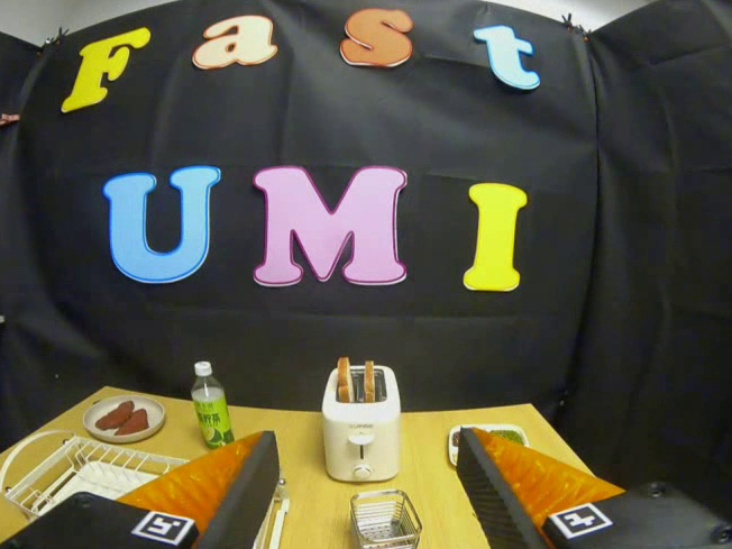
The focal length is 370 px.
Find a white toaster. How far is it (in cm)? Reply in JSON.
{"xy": [357, 422], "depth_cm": 50.0}
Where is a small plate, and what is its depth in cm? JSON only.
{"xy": [103, 405], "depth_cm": 66.1}
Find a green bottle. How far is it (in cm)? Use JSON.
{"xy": [208, 394], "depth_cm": 56.3}
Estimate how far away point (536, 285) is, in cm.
90.6
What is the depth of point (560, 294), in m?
0.922
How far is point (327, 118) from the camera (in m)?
0.770
